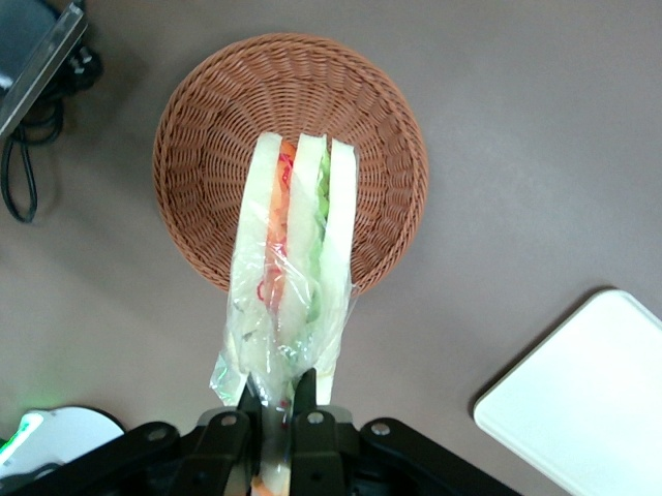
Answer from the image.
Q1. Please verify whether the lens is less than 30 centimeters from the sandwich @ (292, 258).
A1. Yes

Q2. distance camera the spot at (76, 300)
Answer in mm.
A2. Approx. 543 millimeters

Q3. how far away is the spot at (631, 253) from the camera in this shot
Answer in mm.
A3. Approx. 495 millimeters

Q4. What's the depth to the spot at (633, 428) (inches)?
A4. Approx. 22.6 inches

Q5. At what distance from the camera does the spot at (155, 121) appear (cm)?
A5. Approx. 46.5 centimeters

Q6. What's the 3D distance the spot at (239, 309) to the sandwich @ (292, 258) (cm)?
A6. Approx. 2.8 centimeters

